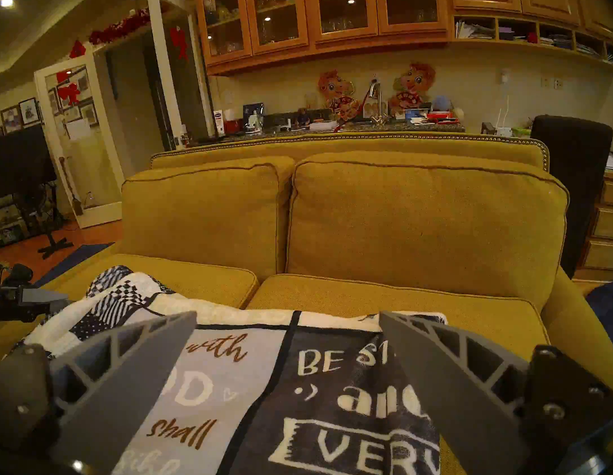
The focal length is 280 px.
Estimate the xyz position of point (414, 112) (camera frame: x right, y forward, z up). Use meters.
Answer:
(0.713, 1.749, 0.815)

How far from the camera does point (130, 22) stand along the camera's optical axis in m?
2.16

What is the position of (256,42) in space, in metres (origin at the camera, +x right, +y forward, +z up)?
(-0.336, 1.764, 1.361)

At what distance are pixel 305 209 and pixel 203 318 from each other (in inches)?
14.61

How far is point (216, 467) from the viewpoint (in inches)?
8.24

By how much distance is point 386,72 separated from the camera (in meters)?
1.87

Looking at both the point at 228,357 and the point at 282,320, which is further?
the point at 282,320

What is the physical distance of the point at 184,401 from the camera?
29.2cm

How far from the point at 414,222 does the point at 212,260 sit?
51.3 centimetres

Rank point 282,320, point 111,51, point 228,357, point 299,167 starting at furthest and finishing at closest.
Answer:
point 111,51, point 299,167, point 282,320, point 228,357

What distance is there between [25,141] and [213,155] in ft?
12.94

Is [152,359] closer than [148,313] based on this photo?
Yes

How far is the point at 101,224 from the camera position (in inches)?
124.06

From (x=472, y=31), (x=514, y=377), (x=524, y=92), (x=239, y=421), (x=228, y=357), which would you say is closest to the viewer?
(x=514, y=377)

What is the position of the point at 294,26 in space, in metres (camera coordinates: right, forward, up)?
(-0.065, 1.673, 1.398)

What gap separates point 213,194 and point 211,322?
425 mm

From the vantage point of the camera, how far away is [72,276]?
0.72m

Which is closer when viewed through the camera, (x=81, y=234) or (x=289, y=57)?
(x=289, y=57)

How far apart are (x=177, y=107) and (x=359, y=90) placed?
1.32m

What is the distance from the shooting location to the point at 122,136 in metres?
3.10

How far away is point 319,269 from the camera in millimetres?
652

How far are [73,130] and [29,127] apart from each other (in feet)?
2.83

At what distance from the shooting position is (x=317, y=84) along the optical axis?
2053 millimetres
